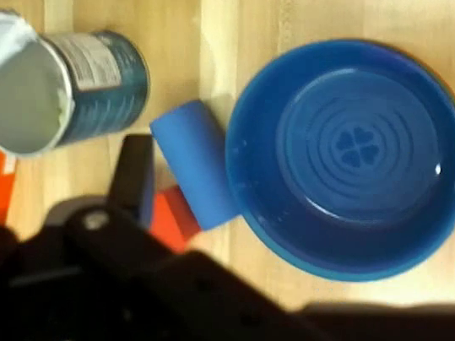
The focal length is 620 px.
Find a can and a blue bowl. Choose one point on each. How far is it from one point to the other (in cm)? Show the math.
Can: pixel (62, 95), depth ≈ 36.8 cm
Blue bowl: pixel (348, 133), depth ≈ 33.5 cm
Offset in the image plane ≈ 16.4 cm
Depth offset = 36.8 − 33.5 = 3.3 cm
Straight-line distance = √(offset in the image plane² + depth offset²) = √(16.4² + 3.3²) = 16.7 cm
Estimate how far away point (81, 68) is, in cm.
36.8
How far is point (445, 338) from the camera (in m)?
0.09
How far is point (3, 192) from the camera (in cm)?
49.3
